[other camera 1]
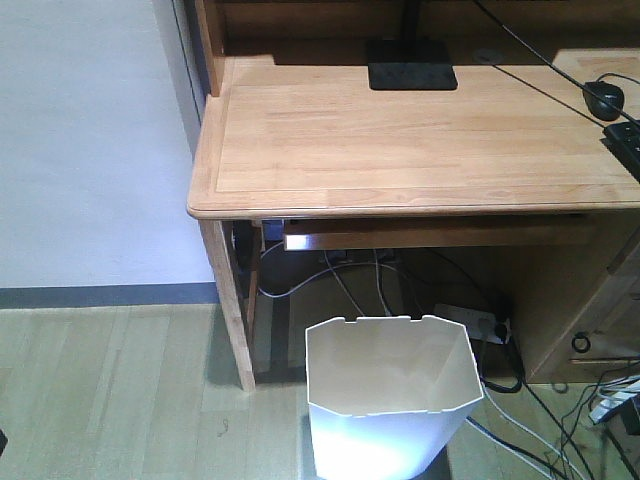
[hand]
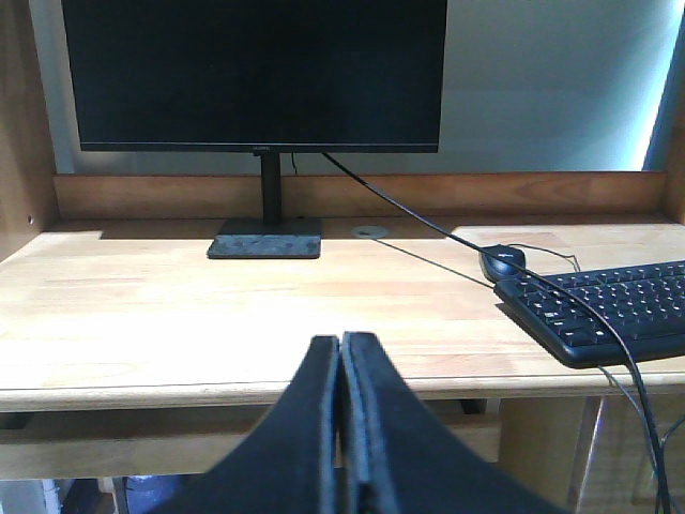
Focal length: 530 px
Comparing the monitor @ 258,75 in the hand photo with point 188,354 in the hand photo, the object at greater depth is the monitor @ 258,75 in the hand photo.
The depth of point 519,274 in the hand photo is 730 mm.
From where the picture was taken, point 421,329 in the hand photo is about 620 mm away.
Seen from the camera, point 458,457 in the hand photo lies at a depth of 70 mm.
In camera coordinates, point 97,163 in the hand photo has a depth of 988 mm.
